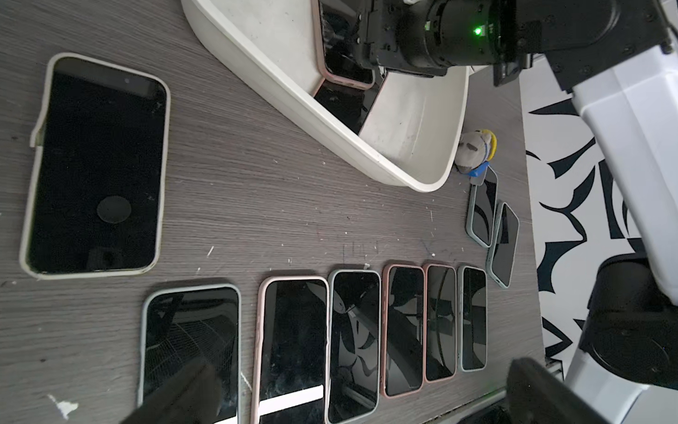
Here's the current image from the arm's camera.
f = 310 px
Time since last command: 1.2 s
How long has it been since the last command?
1.2 s
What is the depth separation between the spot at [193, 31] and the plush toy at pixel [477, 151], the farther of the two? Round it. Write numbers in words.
nineteen centimetres
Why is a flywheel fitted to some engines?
A flywheel stores rotational energy and helps keep the engine's speed steady.
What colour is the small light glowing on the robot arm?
The small light is green.
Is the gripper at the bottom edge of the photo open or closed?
It is open.
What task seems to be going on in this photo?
Phones seem to be being moved between the table and a white container by a robot arm.
